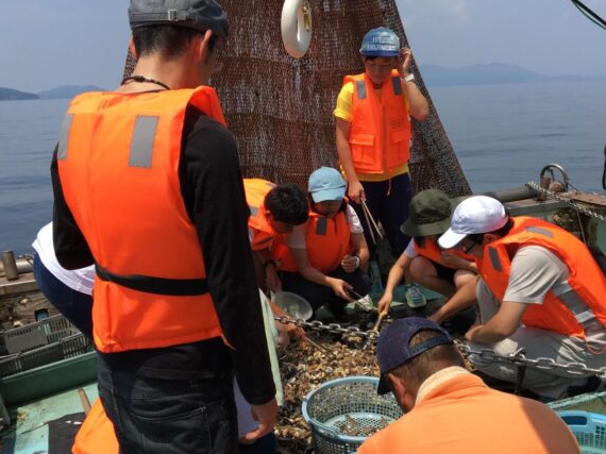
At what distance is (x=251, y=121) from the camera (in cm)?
535

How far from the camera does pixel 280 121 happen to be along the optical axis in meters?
5.43

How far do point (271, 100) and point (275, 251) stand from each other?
5.59ft

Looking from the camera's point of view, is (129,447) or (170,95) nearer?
(170,95)

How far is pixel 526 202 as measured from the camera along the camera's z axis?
5421 millimetres

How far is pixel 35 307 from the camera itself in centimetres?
423

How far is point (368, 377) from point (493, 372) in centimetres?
70

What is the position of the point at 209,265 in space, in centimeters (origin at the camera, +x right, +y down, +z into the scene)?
(-24, 10, 153)

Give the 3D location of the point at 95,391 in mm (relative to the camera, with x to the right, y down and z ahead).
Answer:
(-1394, 1107, 4009)

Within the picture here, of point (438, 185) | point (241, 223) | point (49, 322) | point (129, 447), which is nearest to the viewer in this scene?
point (241, 223)

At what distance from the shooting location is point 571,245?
2918 mm

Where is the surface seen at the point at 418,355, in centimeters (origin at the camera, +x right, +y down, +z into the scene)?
(34, 38, 173)

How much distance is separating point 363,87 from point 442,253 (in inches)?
56.5

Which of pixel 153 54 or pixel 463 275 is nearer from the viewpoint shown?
pixel 153 54

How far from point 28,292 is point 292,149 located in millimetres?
2531

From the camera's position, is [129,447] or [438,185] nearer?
[129,447]

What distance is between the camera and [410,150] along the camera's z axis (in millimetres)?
5619

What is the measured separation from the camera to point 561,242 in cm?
288

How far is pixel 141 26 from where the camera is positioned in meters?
1.60

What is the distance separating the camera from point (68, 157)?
167 cm

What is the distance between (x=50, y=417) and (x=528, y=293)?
2942 millimetres

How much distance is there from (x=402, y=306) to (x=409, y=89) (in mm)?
1722

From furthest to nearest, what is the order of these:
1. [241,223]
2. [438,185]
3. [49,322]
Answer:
[438,185]
[49,322]
[241,223]
